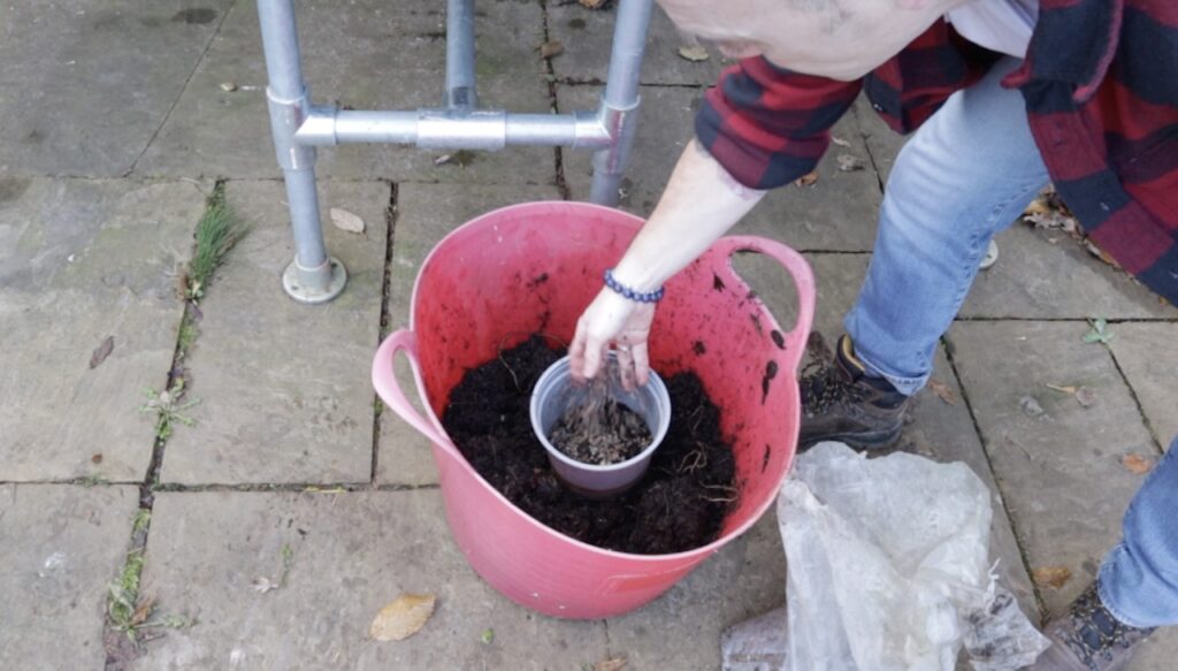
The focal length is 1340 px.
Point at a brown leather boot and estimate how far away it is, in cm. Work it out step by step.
Position in the image: (848, 403)
Opposite edges: (802, 373), (899, 435)
Apparent size = √((899 - 802)² + (435 - 373)²) = 115 px
Physical size ≈ 14.4 cm
Depth = focal length × physical size / apparent size = 1340 × 14.4 / 115 = 167.8 cm
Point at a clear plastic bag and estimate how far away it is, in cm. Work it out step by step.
Position in the image: (885, 572)
Opposite edges: (788, 563), (1012, 597)
Apparent size = √((1012 - 788)² + (597 - 563)²) = 227 px
Physical size ≈ 24.0 cm
Depth = focal length × physical size / apparent size = 1340 × 24.0 / 227 = 141.7 cm
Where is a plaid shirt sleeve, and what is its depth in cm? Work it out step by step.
Position in the image: (771, 122)
Opposite edges: (698, 139), (854, 99)
Apparent size = √((854 - 698)² + (139 - 99)²) = 161 px
Physical size ≈ 15.2 cm
Depth = focal length × physical size / apparent size = 1340 × 15.2 / 161 = 126.5 cm
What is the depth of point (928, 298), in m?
1.509
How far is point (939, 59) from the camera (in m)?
1.293
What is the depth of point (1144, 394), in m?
1.824
